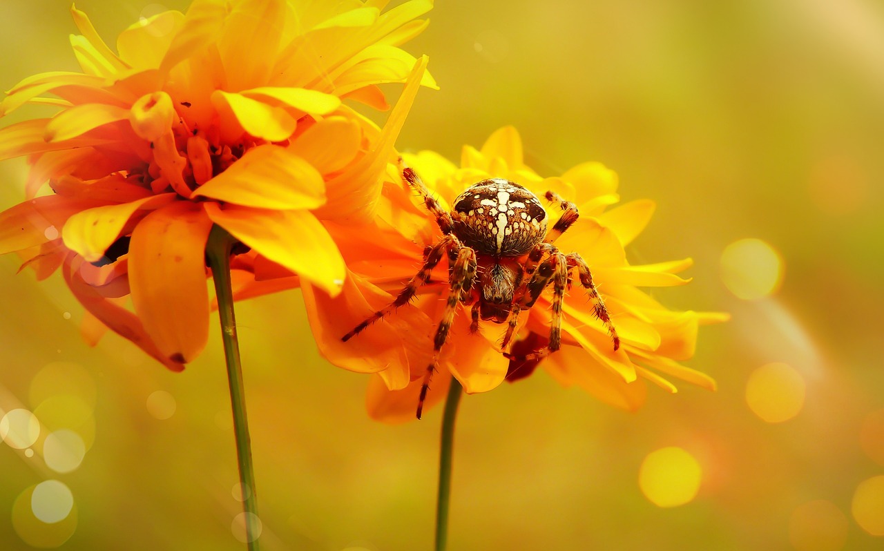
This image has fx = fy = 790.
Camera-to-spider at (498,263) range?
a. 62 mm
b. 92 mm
b

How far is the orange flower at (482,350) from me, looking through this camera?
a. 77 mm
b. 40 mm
a

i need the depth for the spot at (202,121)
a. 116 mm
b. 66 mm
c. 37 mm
b

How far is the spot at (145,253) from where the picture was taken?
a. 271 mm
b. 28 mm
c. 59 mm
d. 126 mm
c

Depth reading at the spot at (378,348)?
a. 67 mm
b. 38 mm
a

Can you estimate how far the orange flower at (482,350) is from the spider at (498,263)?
17 mm

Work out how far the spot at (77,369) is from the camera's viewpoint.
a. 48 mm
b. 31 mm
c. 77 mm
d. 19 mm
c

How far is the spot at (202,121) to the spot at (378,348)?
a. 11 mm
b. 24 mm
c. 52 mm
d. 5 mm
b

